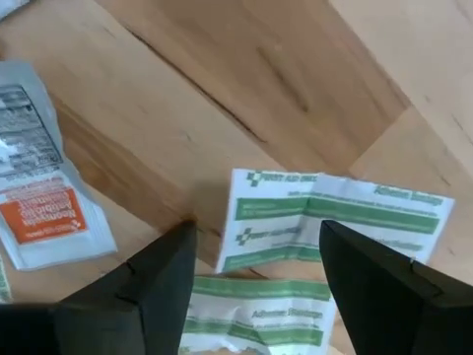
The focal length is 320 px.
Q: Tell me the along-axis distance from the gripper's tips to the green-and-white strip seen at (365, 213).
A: 0.009 metres
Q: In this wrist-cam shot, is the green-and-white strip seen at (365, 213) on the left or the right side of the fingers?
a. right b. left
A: a
